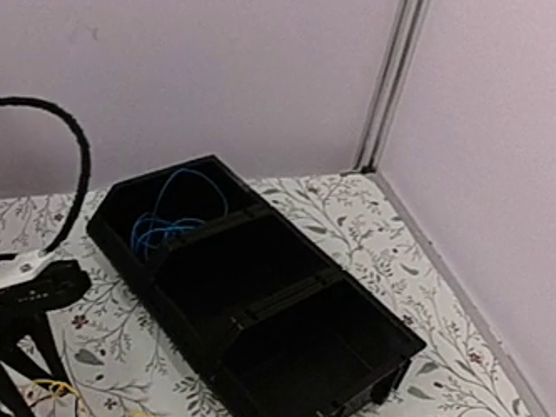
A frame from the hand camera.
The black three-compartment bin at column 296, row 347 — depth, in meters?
Estimated at 0.601m.
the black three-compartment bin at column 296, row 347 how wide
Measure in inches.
About 7.2in across.
